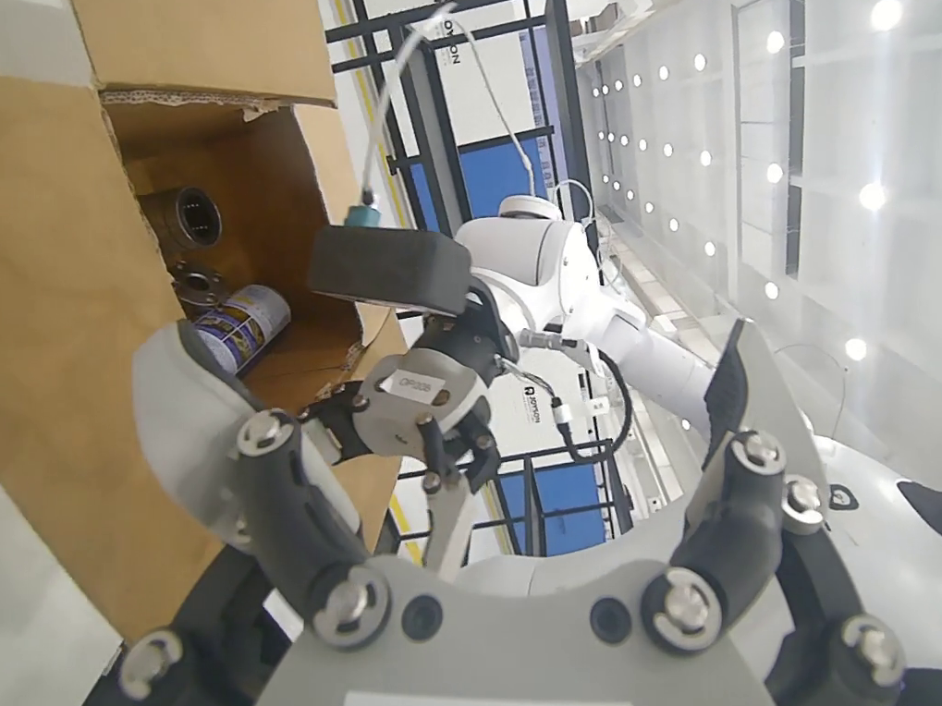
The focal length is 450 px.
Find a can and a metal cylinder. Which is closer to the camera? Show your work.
Can: pixel (255, 313), depth ≈ 42.1 cm
Metal cylinder: pixel (181, 215), depth ≈ 33.9 cm
Depths: 33.9 < 42.1
Closer to the camera: metal cylinder
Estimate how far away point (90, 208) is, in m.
0.181
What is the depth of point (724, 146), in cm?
564.8
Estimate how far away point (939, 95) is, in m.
3.995
